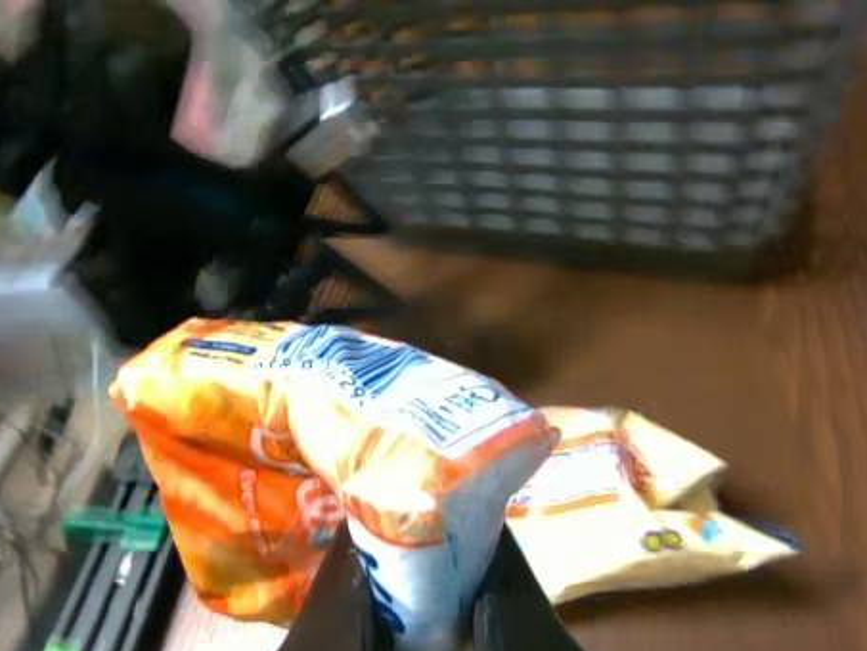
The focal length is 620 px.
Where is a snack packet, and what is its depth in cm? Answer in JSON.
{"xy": [605, 544], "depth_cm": 31.4}
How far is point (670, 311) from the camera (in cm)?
45.0
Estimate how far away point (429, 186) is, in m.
0.469
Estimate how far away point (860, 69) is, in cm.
57.5
